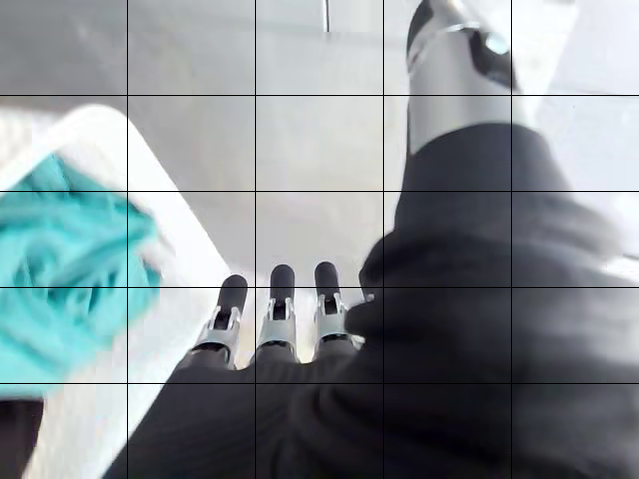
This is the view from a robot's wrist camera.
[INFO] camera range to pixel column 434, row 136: 0.069 m.
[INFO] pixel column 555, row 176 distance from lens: 0.059 m.
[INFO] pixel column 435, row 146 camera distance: 0.067 m.
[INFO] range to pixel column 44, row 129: 0.168 m.
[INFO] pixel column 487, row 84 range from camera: 0.069 m.
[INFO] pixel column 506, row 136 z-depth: 0.062 m.
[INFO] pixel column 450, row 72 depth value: 0.073 m.
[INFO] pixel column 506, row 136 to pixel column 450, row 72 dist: 0.022 m.
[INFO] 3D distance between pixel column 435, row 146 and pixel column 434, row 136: 0.003 m.
